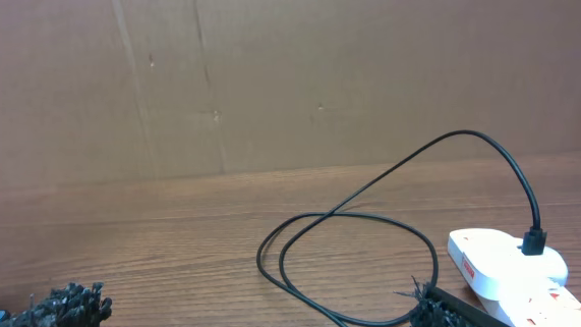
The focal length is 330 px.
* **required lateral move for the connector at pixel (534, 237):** right
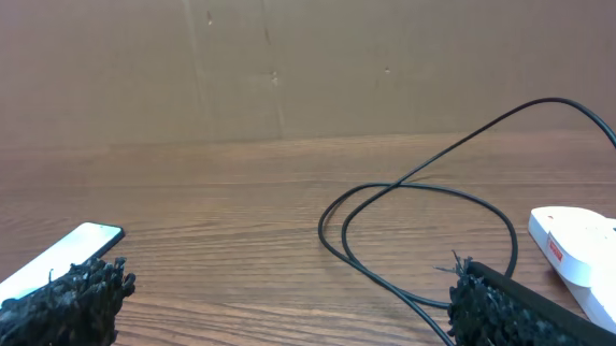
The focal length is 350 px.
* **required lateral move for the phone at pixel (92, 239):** left
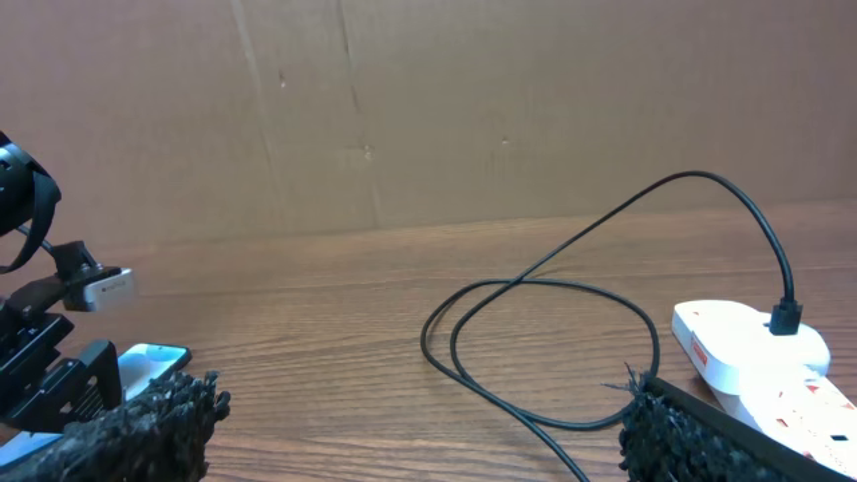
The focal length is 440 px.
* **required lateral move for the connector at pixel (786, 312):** right
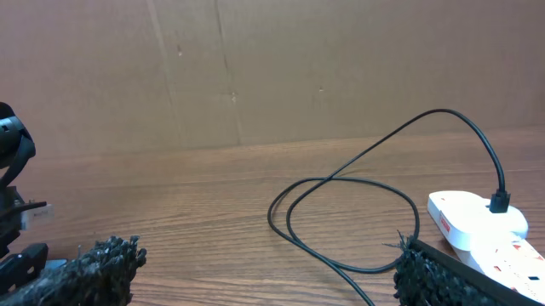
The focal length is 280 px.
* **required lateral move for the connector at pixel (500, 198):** right
